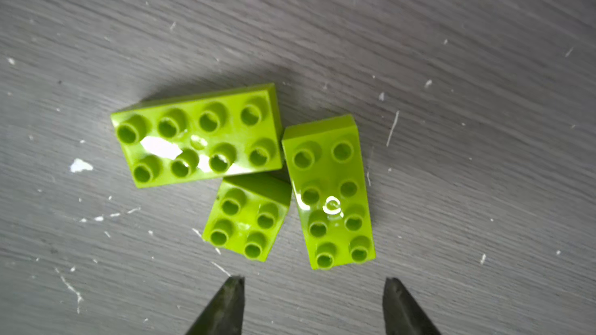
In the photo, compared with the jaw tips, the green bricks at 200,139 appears higher.
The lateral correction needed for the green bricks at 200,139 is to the left.
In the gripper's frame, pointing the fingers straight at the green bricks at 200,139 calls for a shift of 5.5 centimeters to the left and 3.8 centimeters up.
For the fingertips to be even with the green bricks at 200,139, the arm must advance 3.4 centimeters.
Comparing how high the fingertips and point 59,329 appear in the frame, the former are higher.
